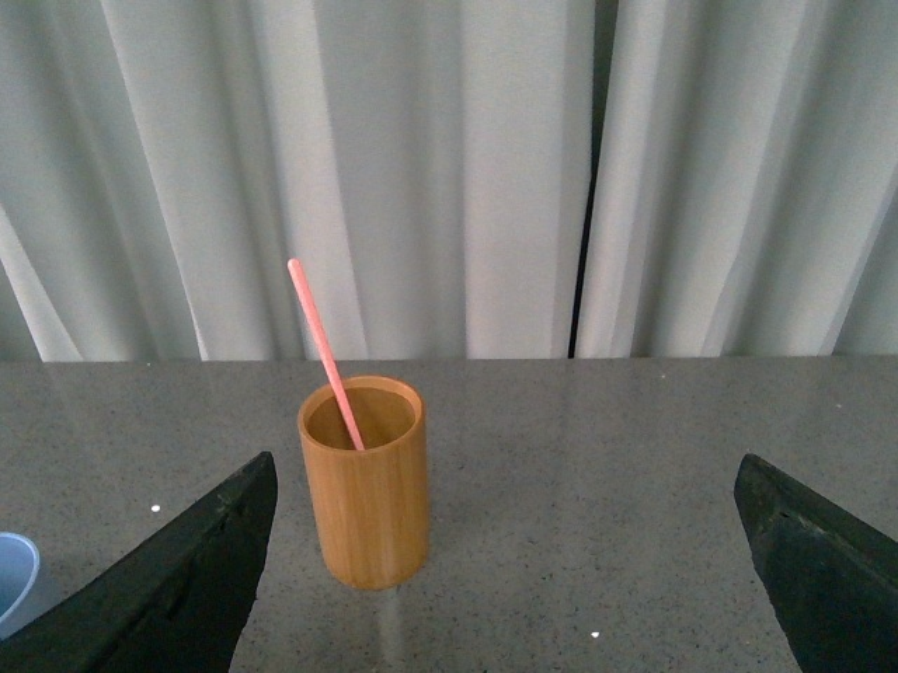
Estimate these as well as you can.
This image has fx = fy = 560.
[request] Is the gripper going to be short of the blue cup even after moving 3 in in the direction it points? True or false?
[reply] True.
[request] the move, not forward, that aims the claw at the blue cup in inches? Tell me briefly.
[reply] 8.6 in left and 7.0 in down, roughly.
